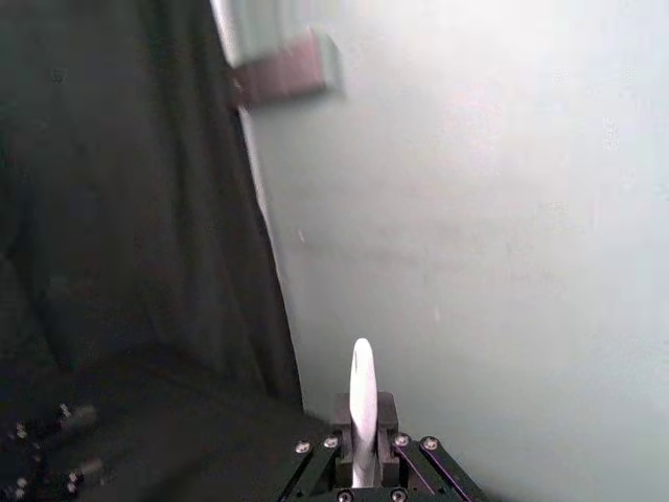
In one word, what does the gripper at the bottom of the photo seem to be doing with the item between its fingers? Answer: Holding
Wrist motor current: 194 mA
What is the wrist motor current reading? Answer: The wrist motor current is 194 mA.
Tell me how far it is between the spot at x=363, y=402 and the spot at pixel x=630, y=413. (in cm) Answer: 67.9 cm
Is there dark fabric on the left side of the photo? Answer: Yes, dark fabric hangs along the left side.
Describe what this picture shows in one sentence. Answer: A black gripper with a slim white item between its fingers points toward a pale wall, with dark fabric on the left and a blurry reddish-brown block-like object near the top.
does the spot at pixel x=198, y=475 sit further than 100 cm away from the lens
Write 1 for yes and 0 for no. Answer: 0
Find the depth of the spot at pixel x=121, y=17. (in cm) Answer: 78.5 cm
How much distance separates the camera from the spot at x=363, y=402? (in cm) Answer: 14.6 cm
